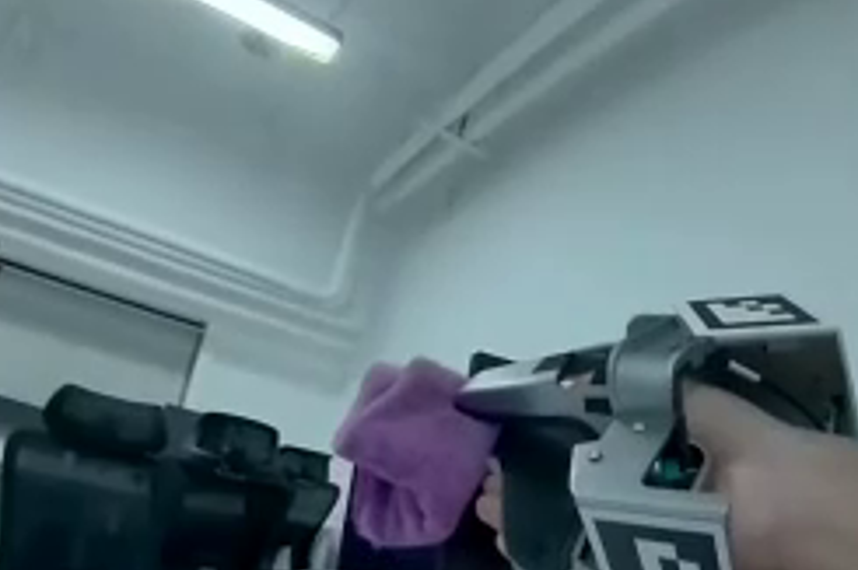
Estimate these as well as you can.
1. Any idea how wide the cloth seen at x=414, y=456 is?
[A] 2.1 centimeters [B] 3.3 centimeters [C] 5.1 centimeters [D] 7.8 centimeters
[D]
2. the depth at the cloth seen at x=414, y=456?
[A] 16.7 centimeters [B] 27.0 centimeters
[B]
